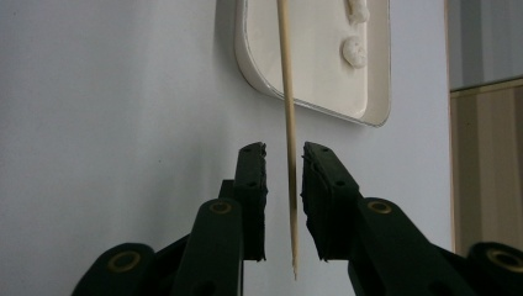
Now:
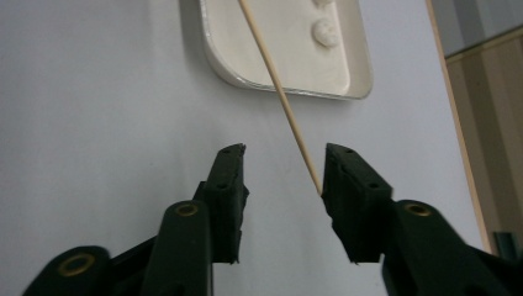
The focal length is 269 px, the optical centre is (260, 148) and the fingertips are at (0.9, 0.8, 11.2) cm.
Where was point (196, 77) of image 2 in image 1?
[221, 73]
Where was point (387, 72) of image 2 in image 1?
[401, 102]
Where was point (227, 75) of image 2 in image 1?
[255, 79]
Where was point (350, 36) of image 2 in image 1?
[375, 60]
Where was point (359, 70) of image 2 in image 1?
[378, 97]
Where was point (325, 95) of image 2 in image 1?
[342, 116]
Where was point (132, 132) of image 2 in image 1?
[146, 124]
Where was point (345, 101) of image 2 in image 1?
[360, 126]
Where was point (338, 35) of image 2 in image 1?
[365, 57]
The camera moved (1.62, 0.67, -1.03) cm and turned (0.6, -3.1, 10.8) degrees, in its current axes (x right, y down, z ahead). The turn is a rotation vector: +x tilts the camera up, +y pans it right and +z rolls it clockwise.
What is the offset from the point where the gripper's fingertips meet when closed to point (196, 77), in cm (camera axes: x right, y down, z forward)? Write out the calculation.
In image 1: (221, 73)
Lens distortion: small
Corrected for the turn = (221, 73) rotated by (-0.6, 3.1, -10.8) degrees = (223, 84)
Shift in x = 223 − 196 = 27 px
Pixels from centre = 223 − 260 = -37 px
Depth = (focal length × move right − pixels from centre × move ahead) ÷ shift = (269 × 1.62 − (-37) × (-1.03)) ÷ 27 = (435.78 − 38.11) ÷ 27 = 397.67 ÷ 27 = 14.7 cm
Right of the camera = (x − centre x) × depth ÷ focal length = (196 − 260) × 14.7 ÷ 269 = -3.5 cm
Down from the camera = (y − centre y) × depth ÷ focal length = (77 − 148) × 14.7 ÷ 269 = -3.9 cm
Offset = (right, down, depth) − fingertips = (-3.5, -3.9, 14.7) − (0.9, 0.8, 11.2) = (-4.4, -4.7, 3.5) cm
Is that point where the fingertips would close? no
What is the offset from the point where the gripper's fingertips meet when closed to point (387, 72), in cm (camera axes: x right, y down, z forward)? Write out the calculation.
In image 1: (401, 102)
Lens distortion: small
Corrected for the turn = (401, 102) rotated by (-0.6, 3.1, -10.8) degrees = (408, 76)
Shift in x = 408 − 387 = 21 px
Pixels from centre = 408 − 260 = 148 px
Depth = (focal length × move right − pixels from centre × move ahead) ÷ shift = (269 × 1.62 − 148 × (-1.03)) ÷ 21 = (435.78 − (-152.44)) ÷ 21 = 588.22 ÷ 21 = 28.0 cm
Right of the camera ≈ 13.4 cm
Down from the camera ≈ -8.1 cm
Offset = (right, down, depth) − fingertips = (13.4, -8.1, 28.0) − (0.9, 0.8, 11.2) = (12.5, -8.9, 16.8) cm
Is that point where the fingertips would close? no
